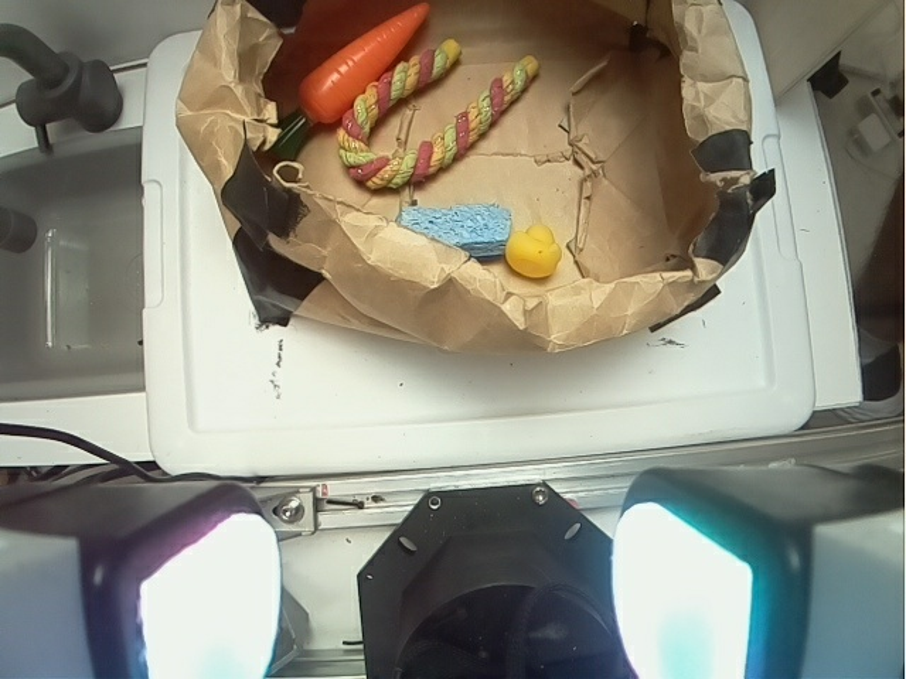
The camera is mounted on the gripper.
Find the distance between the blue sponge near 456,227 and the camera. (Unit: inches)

around 10.5 in

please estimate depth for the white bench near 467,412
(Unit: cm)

around 27.9 cm

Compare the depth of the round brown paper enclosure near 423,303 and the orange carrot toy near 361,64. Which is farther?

the orange carrot toy

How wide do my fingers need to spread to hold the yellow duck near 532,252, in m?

around 0.033 m

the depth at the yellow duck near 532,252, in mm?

around 268 mm

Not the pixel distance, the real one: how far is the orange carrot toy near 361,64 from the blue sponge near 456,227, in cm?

around 11.4 cm

